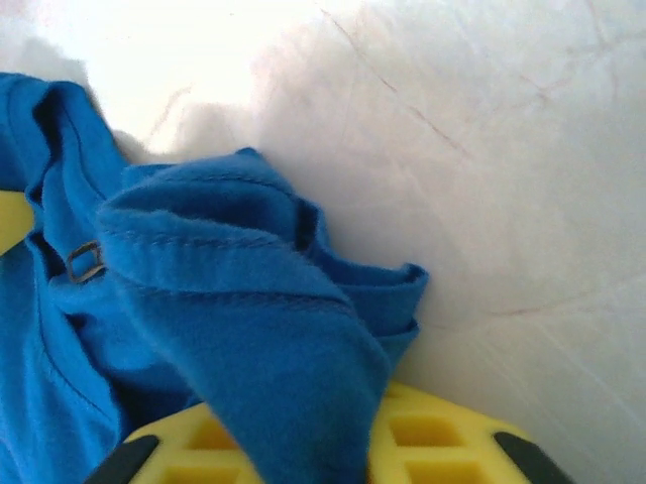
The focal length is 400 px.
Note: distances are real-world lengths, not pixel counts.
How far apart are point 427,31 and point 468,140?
0.070 feet

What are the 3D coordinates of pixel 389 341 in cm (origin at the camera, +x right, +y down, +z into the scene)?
(1.3, 1.9, 7.5)

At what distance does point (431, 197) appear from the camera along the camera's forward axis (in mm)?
75

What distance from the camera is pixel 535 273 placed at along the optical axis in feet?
0.219

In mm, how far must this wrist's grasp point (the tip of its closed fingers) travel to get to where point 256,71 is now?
79

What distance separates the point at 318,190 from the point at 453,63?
0.037 m

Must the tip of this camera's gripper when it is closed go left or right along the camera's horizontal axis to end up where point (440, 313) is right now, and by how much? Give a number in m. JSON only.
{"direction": "right", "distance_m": 0.023}

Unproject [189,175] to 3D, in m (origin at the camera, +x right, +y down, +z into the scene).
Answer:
(-0.024, -0.012, 0.073)

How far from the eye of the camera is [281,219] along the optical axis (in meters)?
0.081

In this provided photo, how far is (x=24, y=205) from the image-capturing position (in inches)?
6.09

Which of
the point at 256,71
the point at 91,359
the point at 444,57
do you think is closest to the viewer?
the point at 444,57

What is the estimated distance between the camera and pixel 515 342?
0.070 m

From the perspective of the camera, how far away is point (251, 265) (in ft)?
0.199

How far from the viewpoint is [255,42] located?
95 millimetres

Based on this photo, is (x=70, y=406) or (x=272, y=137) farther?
(x=70, y=406)

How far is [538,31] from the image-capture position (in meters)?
0.061

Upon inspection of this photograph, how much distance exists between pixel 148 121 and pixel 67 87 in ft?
0.147

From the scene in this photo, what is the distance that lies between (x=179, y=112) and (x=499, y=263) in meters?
0.095

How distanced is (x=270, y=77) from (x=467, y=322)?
70 millimetres

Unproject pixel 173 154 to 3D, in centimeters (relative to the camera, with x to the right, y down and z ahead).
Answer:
(-4.4, -2.7, 12.0)

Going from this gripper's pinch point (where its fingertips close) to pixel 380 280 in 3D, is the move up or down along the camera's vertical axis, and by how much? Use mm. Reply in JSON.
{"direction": "up", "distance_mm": 28}

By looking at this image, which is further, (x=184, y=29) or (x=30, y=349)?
(x=30, y=349)

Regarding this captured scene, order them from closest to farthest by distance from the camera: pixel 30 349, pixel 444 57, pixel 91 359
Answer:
pixel 444 57 < pixel 91 359 < pixel 30 349

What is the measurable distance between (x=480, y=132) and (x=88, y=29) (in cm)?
14.0

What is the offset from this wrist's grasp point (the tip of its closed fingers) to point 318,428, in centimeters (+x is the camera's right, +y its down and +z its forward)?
(-0.1, -0.8, -3.5)

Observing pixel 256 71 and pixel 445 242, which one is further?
pixel 256 71

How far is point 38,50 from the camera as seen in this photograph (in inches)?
6.37
